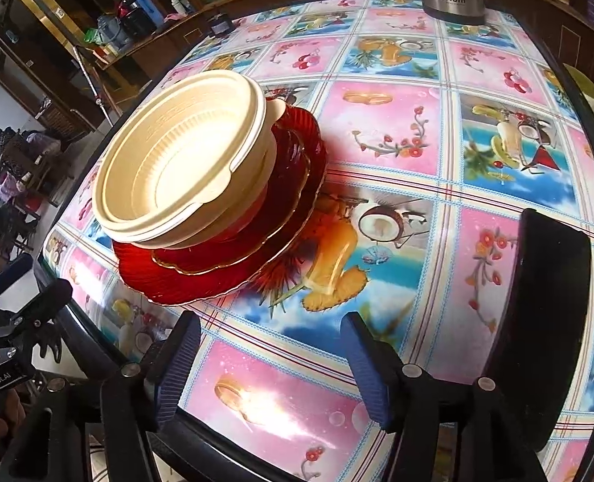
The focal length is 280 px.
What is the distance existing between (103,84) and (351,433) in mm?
2630

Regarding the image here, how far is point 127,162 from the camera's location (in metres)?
0.197

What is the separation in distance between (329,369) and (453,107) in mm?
262

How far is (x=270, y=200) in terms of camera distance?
0.651 ft

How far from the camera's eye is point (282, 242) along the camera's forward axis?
0.536 feet

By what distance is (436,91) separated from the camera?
0.234 m

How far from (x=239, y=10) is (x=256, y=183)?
1494 millimetres

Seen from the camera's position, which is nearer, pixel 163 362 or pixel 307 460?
pixel 163 362

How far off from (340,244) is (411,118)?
14.8 cm

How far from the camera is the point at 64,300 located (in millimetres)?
128

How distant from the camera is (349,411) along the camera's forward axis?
0.142m

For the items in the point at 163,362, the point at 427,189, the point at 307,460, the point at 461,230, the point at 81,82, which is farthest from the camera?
the point at 81,82

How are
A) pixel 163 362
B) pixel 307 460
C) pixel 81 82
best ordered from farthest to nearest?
pixel 81 82
pixel 307 460
pixel 163 362

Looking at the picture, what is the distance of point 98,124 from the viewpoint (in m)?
2.768

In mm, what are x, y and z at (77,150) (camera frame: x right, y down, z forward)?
(-2961, -1270, 2695)

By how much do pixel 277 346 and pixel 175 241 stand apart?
0.096m

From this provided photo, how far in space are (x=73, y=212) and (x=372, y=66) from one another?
0.527 meters

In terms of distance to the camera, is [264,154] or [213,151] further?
[213,151]

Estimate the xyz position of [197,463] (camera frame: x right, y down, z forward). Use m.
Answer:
(-0.066, 0.161, 0.138)

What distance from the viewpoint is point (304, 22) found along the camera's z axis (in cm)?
41.7

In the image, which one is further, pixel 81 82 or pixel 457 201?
pixel 81 82

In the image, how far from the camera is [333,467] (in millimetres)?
126

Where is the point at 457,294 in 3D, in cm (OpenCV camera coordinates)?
(10.6, 3.4, 15.4)
